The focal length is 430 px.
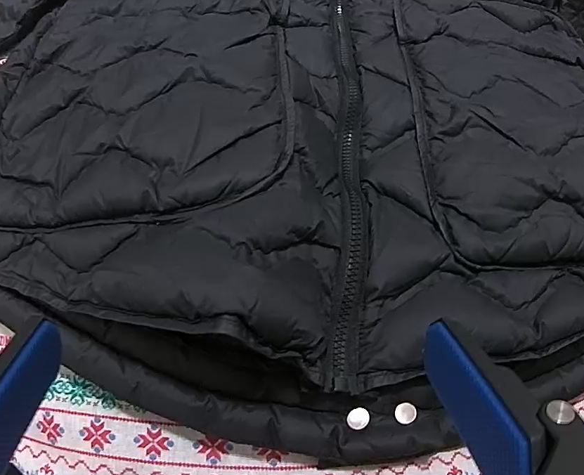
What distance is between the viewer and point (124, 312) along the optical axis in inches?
7.10

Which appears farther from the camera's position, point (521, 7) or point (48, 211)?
point (521, 7)

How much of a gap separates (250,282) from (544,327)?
0.14 m

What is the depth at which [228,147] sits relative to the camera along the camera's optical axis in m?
0.22

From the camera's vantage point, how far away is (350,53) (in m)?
0.27

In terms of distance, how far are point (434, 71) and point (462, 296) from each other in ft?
0.51

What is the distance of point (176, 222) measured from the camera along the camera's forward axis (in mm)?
198

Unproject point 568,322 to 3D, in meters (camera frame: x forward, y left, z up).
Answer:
(0.180, -0.138, -0.043)

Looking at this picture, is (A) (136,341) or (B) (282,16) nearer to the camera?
(A) (136,341)

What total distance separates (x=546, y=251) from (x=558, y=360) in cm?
5.8

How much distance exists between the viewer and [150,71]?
251 millimetres

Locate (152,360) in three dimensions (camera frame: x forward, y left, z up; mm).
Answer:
(183, 62, -56)

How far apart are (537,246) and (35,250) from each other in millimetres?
266

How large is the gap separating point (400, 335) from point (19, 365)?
14.6cm

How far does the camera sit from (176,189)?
203 millimetres

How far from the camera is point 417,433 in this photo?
170mm

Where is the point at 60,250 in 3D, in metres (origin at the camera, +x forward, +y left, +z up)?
(0.201, 0.119, -0.008)

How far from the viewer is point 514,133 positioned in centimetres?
23.8

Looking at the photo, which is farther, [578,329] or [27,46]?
[27,46]

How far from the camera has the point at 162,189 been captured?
204 mm

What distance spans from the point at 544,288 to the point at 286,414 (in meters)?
0.14
